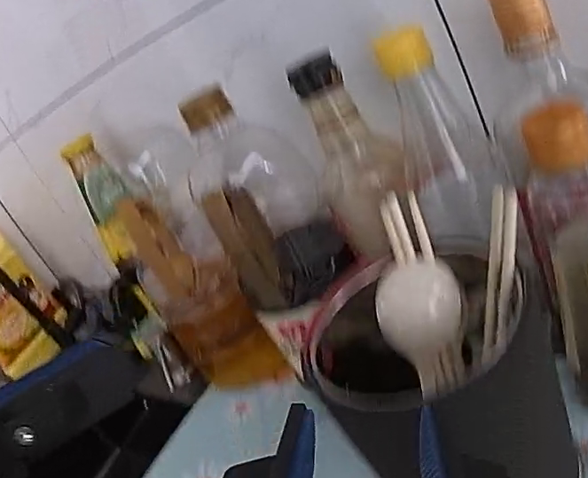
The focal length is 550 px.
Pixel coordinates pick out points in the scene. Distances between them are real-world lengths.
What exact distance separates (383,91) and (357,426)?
0.243 meters

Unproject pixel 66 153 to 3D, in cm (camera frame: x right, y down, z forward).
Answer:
(-23.3, -8.9, 52.1)

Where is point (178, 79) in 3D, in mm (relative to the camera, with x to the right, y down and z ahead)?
(-104, -141, 461)

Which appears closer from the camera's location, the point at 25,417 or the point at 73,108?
the point at 25,417

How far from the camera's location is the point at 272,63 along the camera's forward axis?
15.86 inches

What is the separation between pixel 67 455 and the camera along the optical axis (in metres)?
0.794

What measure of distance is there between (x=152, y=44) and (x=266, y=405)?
0.337 meters

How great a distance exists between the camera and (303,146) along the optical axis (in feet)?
1.423

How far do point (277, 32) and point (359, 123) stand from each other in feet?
0.337

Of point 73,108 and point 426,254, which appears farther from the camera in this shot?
point 73,108

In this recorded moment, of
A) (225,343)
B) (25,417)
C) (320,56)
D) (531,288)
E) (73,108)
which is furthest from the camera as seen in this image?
(73,108)

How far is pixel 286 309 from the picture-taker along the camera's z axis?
402 millimetres

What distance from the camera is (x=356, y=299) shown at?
268 millimetres

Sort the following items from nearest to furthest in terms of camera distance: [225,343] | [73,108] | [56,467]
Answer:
[225,343], [73,108], [56,467]

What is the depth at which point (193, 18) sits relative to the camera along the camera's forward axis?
0.410 meters

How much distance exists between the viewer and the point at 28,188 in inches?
29.32

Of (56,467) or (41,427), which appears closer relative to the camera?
(41,427)

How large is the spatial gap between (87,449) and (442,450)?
869 mm

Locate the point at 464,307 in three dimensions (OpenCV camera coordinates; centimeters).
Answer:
(8.0, 3.2, 24.8)

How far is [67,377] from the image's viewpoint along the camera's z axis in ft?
0.471

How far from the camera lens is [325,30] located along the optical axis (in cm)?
36.4

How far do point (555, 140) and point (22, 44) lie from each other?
1.845 ft

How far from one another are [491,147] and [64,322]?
0.687 meters
